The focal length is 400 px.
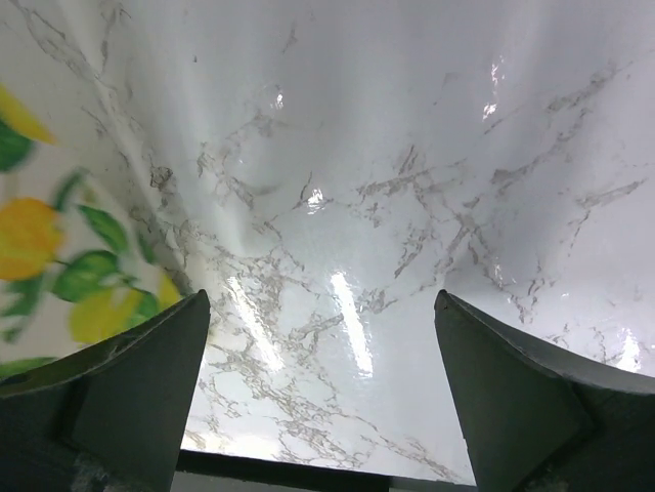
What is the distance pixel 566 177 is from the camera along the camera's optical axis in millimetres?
118

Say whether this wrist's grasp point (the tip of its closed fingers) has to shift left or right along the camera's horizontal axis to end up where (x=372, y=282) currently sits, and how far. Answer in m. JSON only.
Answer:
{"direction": "right", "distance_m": 0.021}

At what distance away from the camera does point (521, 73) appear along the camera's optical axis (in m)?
0.10

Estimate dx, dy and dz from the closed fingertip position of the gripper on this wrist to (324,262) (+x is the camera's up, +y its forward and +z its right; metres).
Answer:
(0.014, 0.012, 0.002)

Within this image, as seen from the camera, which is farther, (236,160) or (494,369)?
(236,160)

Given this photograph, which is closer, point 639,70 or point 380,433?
point 639,70

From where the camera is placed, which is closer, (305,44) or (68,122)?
(305,44)

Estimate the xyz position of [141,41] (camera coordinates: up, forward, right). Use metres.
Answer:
(0.063, 0.122, -0.057)

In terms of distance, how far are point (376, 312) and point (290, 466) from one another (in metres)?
0.19

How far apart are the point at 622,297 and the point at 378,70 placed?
4.55 inches

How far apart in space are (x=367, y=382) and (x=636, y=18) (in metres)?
0.17

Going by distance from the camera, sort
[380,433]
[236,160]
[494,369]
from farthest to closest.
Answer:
[380,433]
[236,160]
[494,369]

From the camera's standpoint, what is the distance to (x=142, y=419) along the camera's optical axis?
9.6cm

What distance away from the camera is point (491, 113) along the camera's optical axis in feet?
0.37

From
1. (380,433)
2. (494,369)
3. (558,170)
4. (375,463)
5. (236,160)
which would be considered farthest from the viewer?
(375,463)

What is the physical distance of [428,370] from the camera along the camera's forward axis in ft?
0.62

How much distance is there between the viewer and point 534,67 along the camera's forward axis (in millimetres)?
103

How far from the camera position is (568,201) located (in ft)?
0.40

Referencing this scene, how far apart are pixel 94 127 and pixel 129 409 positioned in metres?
0.11

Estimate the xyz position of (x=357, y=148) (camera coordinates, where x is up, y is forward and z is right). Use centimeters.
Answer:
(3.1, 12.7, 1.0)

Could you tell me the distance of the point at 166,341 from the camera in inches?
4.35

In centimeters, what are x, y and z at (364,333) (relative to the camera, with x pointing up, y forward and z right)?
(-3.9, 18.1, 1.8)

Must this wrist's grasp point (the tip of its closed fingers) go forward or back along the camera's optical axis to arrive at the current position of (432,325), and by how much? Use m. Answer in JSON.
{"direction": "forward", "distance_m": 0.019}

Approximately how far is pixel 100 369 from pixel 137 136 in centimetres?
9.2

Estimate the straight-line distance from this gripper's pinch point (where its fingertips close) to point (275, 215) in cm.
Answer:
3.7

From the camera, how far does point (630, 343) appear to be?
0.15m

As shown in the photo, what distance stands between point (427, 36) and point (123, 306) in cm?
14.3
